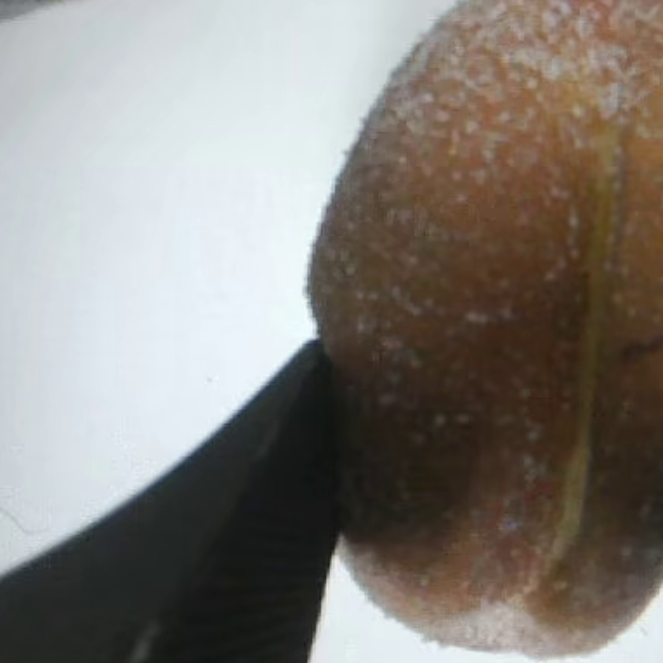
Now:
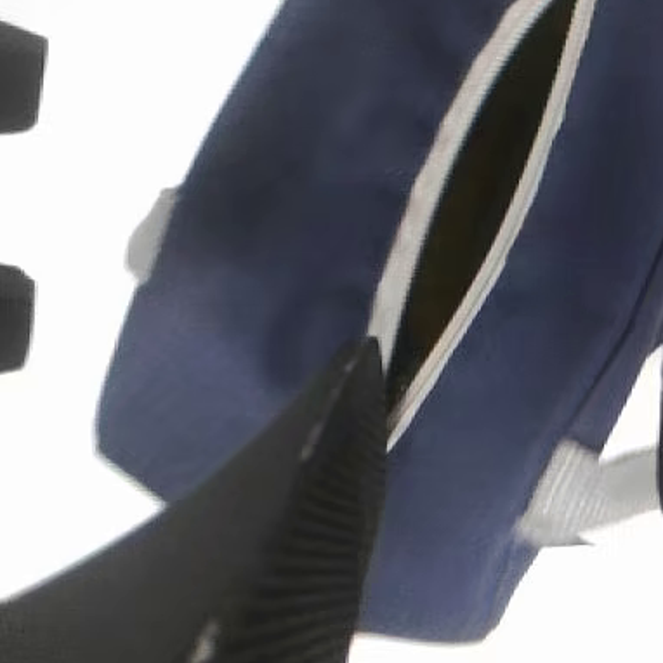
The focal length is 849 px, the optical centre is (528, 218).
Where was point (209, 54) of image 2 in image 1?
out of view
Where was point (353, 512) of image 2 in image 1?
on the gripper
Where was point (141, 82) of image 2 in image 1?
out of view
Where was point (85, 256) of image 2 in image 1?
out of view
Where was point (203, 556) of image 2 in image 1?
on the gripper
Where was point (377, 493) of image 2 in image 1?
on the gripper
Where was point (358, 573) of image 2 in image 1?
on the gripper
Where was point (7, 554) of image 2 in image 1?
out of view
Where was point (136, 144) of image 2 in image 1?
out of view
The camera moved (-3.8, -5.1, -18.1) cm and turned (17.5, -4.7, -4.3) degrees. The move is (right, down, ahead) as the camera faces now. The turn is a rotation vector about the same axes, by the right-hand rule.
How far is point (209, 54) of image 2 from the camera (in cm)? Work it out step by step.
Same point in image 1: out of view, so can't triangulate
Estimated depth ≈ 42.0 cm
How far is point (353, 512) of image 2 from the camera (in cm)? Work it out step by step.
Same point in image 1: it moves with the camera, so can't triangulate
Estimated depth ≈ 10.0 cm
